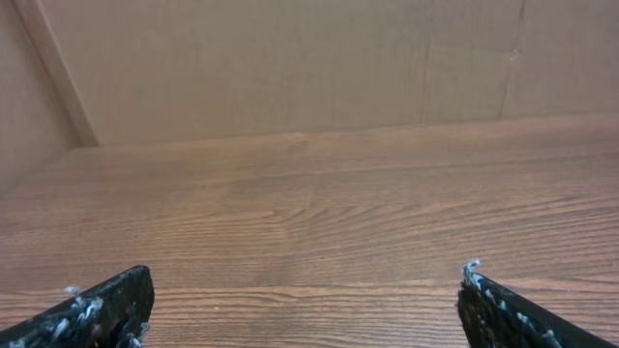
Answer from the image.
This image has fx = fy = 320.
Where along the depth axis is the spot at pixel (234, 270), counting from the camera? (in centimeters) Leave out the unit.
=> 32.9
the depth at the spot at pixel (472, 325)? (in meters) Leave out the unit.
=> 0.088
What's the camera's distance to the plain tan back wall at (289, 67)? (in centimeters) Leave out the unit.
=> 57.0
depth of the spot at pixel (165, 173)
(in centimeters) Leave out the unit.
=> 53.1
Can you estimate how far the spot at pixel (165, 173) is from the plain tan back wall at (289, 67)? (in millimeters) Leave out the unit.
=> 286
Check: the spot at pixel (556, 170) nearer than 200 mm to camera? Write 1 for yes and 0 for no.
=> 0
